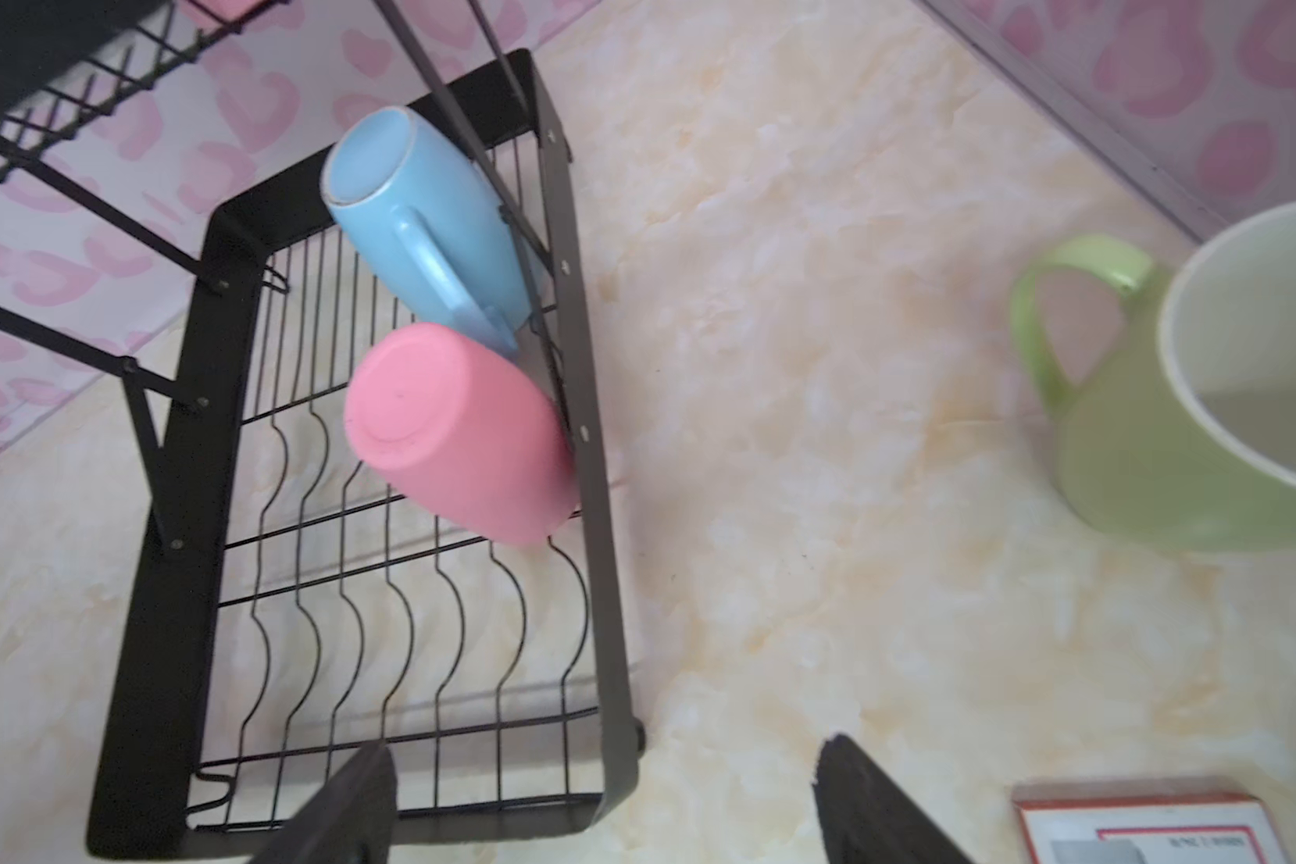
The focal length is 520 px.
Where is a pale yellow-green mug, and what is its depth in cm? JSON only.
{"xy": [1194, 423], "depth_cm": 13.8}
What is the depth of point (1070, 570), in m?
0.220
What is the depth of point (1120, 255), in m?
0.163
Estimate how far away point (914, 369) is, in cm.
26.5
